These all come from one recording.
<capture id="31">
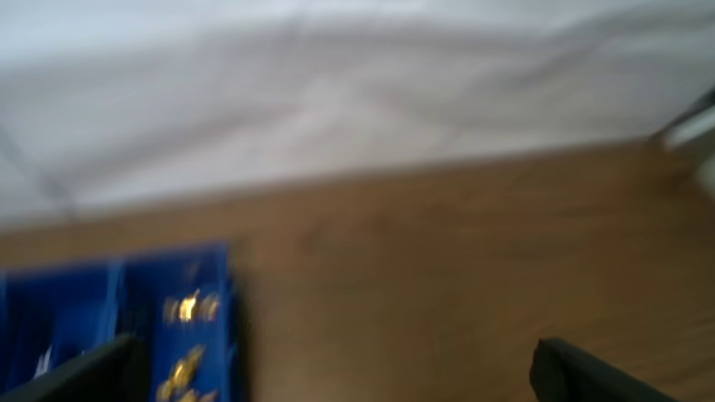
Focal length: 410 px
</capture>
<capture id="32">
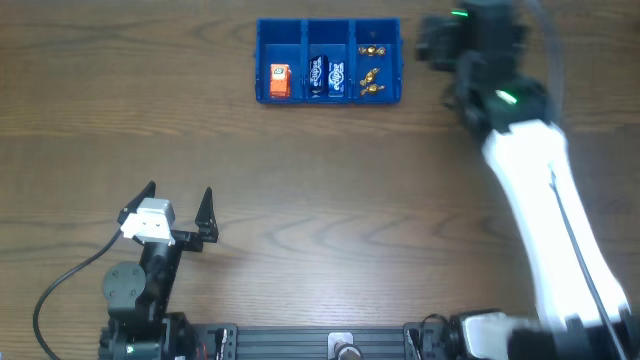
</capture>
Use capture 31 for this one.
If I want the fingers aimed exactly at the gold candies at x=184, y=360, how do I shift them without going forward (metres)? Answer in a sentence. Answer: Move 0.157 meters to the left and 0.239 meters down to align with the gold candies at x=184, y=360.
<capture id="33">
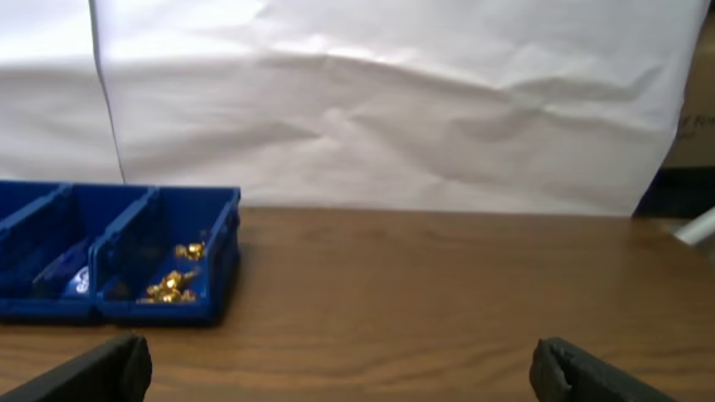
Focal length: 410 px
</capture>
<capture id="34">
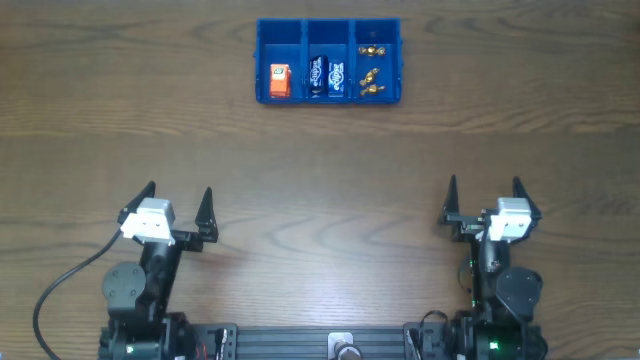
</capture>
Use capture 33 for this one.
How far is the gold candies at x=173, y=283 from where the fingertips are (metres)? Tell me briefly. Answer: Around 0.368 meters, I'd say.
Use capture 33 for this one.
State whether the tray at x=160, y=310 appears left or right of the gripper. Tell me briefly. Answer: Left, that's it.
